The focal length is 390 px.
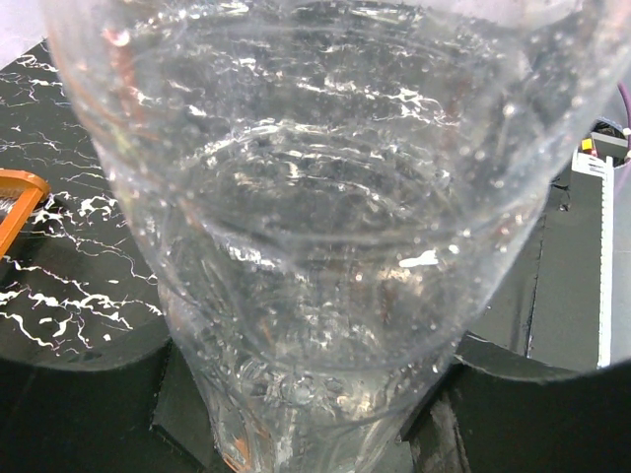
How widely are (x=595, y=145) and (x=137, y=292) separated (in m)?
0.570

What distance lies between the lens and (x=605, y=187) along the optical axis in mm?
441

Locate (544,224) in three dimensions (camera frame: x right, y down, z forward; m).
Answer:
(0.248, -0.017, 0.415)

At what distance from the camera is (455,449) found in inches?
2.88

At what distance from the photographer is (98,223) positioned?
0.432 metres

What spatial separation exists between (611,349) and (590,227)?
135 millimetres

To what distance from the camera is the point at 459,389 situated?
71 millimetres

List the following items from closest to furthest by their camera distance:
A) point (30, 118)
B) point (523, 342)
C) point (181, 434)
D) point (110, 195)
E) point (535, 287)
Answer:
point (181, 434)
point (523, 342)
point (535, 287)
point (110, 195)
point (30, 118)

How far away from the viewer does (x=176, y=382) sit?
0.083 metres

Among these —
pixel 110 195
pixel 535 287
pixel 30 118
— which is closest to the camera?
pixel 535 287

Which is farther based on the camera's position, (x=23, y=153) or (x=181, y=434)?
(x=23, y=153)

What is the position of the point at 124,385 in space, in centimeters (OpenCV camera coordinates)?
(-3.1, 2.4, 6.2)

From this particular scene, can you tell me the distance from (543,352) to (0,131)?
0.706 meters

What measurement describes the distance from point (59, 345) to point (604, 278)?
53.4 centimetres

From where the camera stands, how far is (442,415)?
7.8 centimetres

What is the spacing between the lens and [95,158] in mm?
488

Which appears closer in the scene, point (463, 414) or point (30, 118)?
point (463, 414)

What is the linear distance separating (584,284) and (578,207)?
9.9cm

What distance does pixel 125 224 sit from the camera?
1.414 ft

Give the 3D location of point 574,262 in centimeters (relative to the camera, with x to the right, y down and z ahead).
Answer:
(26.3, 2.3, 38.9)

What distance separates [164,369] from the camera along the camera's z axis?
0.257 ft

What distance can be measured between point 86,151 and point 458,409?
0.555m

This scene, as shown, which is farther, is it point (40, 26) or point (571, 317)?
point (40, 26)
